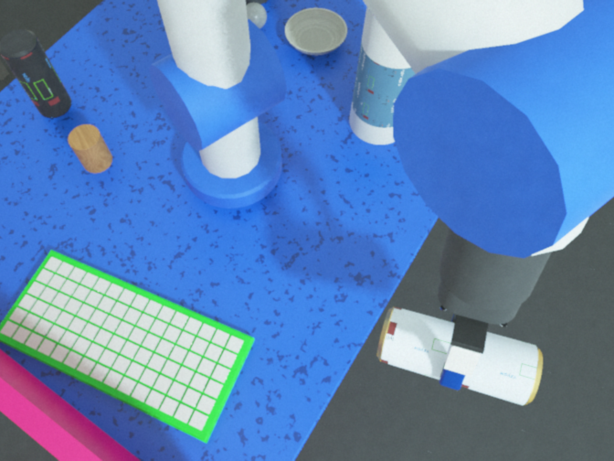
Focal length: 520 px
Between the cylinder @ (90, 148) and the can @ (429, 345), what's the distance? A rough figure will do. Reply in plain English.
Between the cylinder @ (90, 148) and the can @ (429, 345), the distance is 20 in.
is the ball @ (256, 14) closer than 70 in to the camera
yes
As seen in the photo, which lies farther from the camera: the bowl @ (315, 31) or the cylinder @ (90, 148)? Reply in plain English.
Given the bowl @ (315, 31) and the cylinder @ (90, 148), the farther one from the lens is the bowl.
What's the camera depth reading for the can @ (429, 345)? A rough figure will do. Reply in plain English.
Along the camera's viewing axis, the can @ (429, 345) is 18 in out.
Where along the depth axis is point (234, 356), counting from the camera? A rough figure will do. Reply in plain English.
The z-distance from the camera to point (234, 356) is 24 in.
